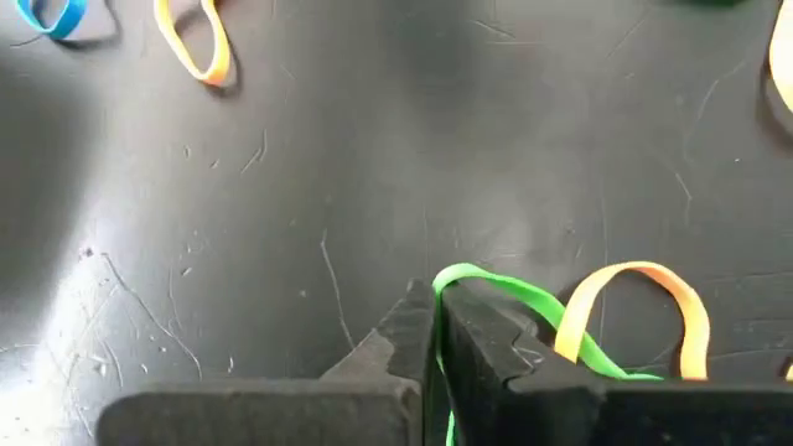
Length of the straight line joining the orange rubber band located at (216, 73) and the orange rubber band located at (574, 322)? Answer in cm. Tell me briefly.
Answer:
Straight line: 16.3 cm.
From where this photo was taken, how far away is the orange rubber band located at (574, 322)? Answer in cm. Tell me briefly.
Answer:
Close to 12.0 cm.
